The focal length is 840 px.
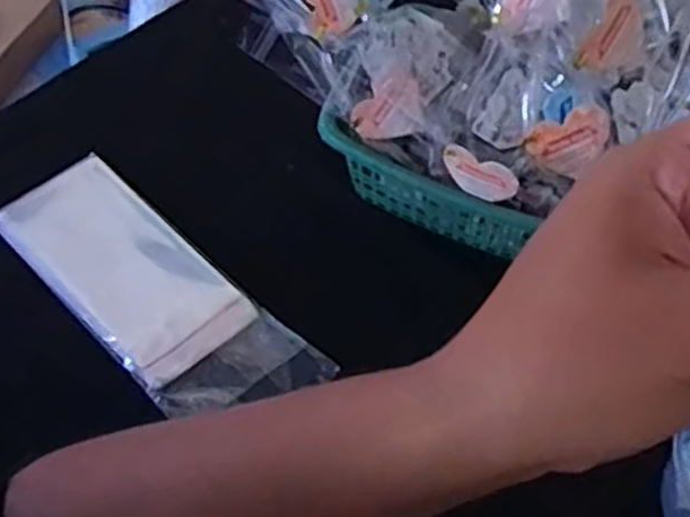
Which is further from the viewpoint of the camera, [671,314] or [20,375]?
[20,375]

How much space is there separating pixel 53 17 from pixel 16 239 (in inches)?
22.12

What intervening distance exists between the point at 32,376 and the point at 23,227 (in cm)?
38.5

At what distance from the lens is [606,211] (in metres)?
0.224

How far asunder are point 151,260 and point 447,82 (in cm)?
21.1

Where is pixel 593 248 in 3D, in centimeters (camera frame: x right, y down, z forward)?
(6.6, -0.3, 22.1)

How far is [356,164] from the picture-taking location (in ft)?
1.695

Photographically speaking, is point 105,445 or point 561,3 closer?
point 105,445

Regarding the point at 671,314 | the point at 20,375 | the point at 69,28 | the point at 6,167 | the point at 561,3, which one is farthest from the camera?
the point at 69,28

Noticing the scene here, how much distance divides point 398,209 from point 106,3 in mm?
734

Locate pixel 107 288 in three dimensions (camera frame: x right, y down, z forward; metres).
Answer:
(-0.143, 0.018, 0.504)

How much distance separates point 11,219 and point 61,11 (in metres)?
0.540

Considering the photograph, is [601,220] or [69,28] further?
[69,28]

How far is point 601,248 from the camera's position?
22.1 centimetres

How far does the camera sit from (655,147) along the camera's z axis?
0.229 metres

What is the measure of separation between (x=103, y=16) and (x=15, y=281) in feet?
1.538

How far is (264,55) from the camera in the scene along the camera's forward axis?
489 mm

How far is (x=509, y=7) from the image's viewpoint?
476 mm

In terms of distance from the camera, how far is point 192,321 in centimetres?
49.4

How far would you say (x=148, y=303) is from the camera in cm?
49.7

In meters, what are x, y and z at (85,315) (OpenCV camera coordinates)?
(-0.154, 0.034, 0.497)

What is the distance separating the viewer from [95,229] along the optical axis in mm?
531

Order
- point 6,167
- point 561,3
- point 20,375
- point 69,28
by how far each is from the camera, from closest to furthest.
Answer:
point 561,3 < point 6,167 < point 20,375 < point 69,28
